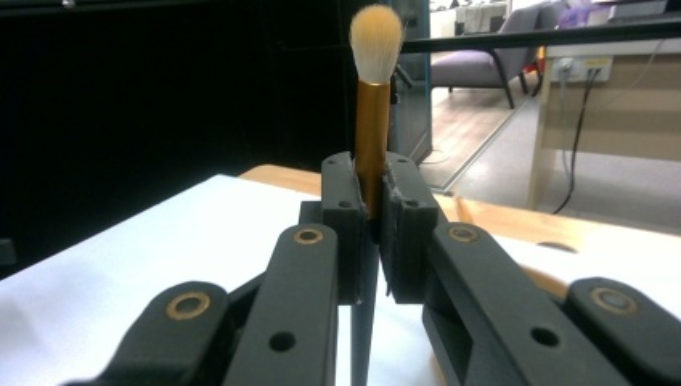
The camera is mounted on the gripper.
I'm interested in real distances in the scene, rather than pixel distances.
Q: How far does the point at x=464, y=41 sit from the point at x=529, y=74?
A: 309.4 cm
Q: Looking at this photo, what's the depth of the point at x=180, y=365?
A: 4.7 cm
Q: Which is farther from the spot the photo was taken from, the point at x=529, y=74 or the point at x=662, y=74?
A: the point at x=529, y=74
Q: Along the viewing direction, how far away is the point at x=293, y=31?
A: 138.5 cm
